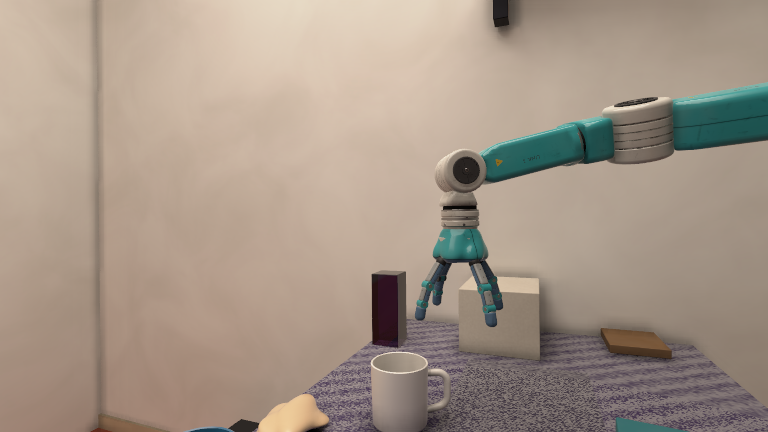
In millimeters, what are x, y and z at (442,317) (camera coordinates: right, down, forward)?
(179, 310, 1184)

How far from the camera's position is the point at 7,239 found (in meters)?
1.461

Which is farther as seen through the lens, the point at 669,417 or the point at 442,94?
the point at 442,94

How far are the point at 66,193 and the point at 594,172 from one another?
2004 mm

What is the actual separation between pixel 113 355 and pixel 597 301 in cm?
195.2

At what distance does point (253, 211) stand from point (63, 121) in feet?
3.176

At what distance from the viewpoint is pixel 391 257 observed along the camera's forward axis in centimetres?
124.4

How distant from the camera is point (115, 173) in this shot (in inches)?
67.89

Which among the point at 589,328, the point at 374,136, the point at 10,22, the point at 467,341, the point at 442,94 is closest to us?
the point at 467,341

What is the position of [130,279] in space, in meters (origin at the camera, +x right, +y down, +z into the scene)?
(-1.106, 0.277, 1.691)

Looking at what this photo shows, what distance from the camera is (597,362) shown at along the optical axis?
848 millimetres

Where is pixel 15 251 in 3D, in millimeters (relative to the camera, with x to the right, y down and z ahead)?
(-1410, 136, 1483)

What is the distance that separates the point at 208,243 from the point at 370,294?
2.333 ft

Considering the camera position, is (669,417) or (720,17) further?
(720,17)

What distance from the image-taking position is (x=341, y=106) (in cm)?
130.8

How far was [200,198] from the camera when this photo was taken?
154.1cm

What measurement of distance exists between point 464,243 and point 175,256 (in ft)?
4.637

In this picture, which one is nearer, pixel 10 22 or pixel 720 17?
pixel 720 17

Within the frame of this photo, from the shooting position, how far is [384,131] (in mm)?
1251

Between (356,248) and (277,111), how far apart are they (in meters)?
0.580

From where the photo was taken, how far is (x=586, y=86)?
3.403 ft

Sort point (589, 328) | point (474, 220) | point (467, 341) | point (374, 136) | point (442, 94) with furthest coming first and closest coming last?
point (374, 136)
point (442, 94)
point (589, 328)
point (467, 341)
point (474, 220)

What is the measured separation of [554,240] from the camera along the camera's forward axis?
1068 millimetres
